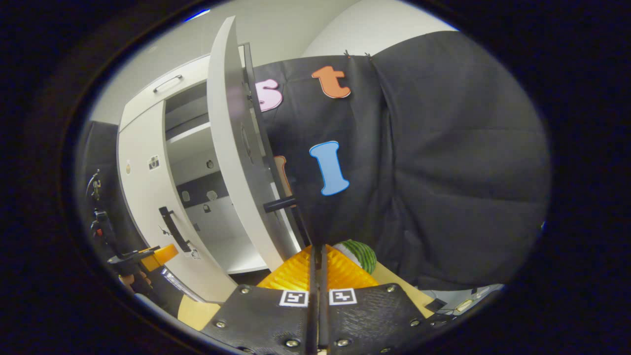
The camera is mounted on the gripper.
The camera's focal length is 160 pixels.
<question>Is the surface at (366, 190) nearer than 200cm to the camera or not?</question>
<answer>Yes</answer>
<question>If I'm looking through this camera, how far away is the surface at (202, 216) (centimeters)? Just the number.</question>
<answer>49.2</answer>
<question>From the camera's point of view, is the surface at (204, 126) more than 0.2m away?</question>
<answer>Yes</answer>
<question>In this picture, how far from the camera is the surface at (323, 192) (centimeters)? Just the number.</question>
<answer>80.4</answer>
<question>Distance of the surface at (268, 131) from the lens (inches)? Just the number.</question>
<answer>28.6</answer>
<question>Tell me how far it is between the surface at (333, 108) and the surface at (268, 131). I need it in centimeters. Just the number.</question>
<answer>36.7</answer>
